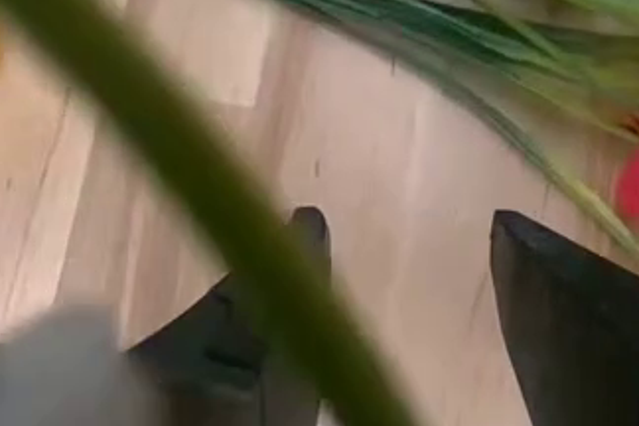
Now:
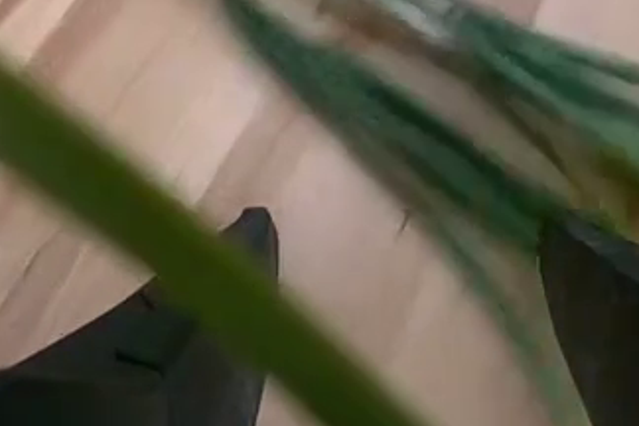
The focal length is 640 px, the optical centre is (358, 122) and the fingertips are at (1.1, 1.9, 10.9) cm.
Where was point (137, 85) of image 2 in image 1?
[187, 40]
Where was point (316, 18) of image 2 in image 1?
out of view
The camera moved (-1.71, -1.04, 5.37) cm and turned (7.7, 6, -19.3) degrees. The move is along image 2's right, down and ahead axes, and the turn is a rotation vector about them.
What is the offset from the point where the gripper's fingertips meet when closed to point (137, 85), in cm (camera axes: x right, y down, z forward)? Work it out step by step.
Match in image 1: (187, 40)
Lens distortion: small
Without the rotation = (187, 40) rotated by (-7.7, -6, 19.3) degrees = (141, 60)
Shift in y = 60 - 85 = -25 px
Pixels from centre = 60 - 122 = -62 px
Depth = (focal length * move down - pixels from centre * move ahead) / shift = (640 * (-1.04) - (-62) * 5.37) / (-25) = (-665.6 - (-332.94)) / (-25) = -332.66 / (-25) = 13.3 cm
Right of the camera = (x - centre x) * depth / focal length = (137 - 358) * 13.3 / 640 = -4.6 cm
Down from the camera = (y - centre y) * depth / focal length = (85 - 122) * 13.3 / 640 = -0.8 cm
From the fingertips = (right, down, depth) - fingertips = (-4.6, -0.8, 13.3) - (1.1, 1.9, 10.9) = (-5.7, -2.7, 2.4) cm
Between the fingers? no
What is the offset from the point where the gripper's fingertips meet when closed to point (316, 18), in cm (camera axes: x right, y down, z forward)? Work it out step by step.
Match in image 1: out of view, so can't triangulate
Estimated depth ~ 13.8 cm
Right of the camera = (x - centre x) * depth / focal length = (316 - 358) * 13.8 / 640 = -0.9 cm
Down from the camera = (y - centre y) * depth / focal length = (18 - 122) * 13.8 / 640 = -2.2 cm
From the fingertips = (right, down, depth) - fingertips = (-0.9, -2.2, 13.8) - (1.1, 1.9, 10.9) = (-2.0, -4.1, 2.9) cm
Between the fingers? no
